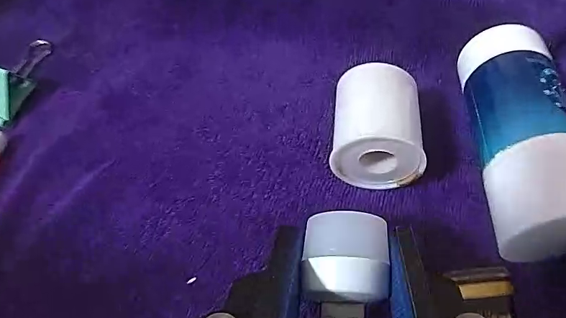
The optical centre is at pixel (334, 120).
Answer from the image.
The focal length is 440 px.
**What are the coordinates, in centimetres, of the white tape roll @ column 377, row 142 in a camera-centered frame with axes x right, y down, z forward?**
(1.0, 0.5, 12.9)

